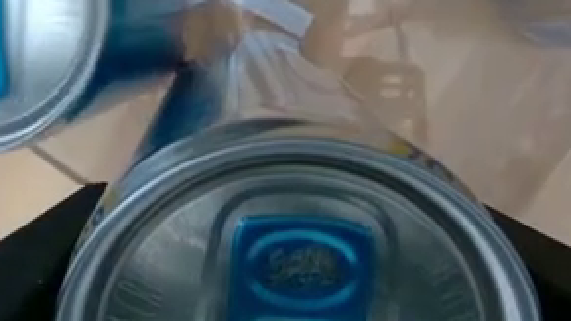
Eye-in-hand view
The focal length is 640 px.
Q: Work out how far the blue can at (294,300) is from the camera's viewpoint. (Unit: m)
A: Approximately 0.070 m.
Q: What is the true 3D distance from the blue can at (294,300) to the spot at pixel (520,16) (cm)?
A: Approximately 18.2 cm.
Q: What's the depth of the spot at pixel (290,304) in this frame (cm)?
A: Approximately 7.0 cm.
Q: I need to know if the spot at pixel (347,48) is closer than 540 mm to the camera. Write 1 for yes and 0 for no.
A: 1
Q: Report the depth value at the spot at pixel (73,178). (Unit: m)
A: Approximately 0.243 m.
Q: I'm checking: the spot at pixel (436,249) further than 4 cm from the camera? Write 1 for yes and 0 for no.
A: 1
